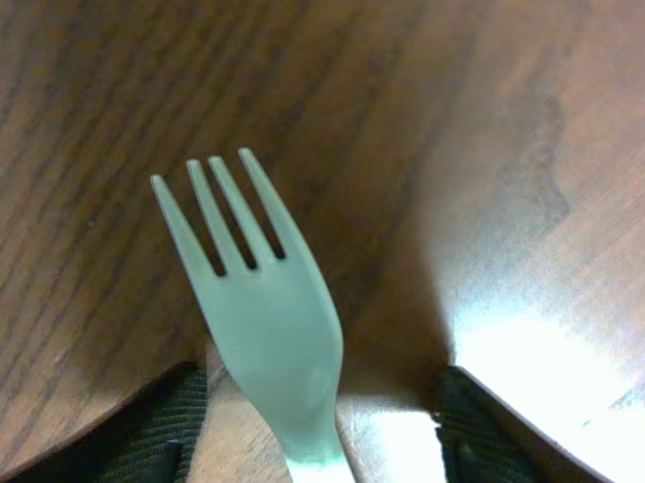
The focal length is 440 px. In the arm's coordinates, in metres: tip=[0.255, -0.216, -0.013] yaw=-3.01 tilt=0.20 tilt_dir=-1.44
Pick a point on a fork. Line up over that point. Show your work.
Fork: pixel (266, 306)
Going straight down, the gripper lands at: (317, 399)
Offset right in the image ≈ -0.010 m
Offset up in the image ≈ 0.023 m
Image right, in the arm's axes = (cos(yaw), sin(yaw)) = (cos(-3.01), sin(-3.01)) = (-0.991, -0.131)
Image up, in the arm's axes = (-sin(yaw), cos(yaw)) = (0.131, -0.991)
Move = offset right × image right + offset up × image up = -0.010 × (-0.991, -0.131) + 0.023 × (0.131, -0.991) = (0.013, -0.021) m
Target = tip + move = (0.255, -0.216) + (0.013, -0.021) = (0.268, -0.237) m
Length of the move = √(0.013² + (-0.021)²) = 0.025 m
Lined up before moving (within 0.02 m)? 0.025 ≥ 0.02, so no
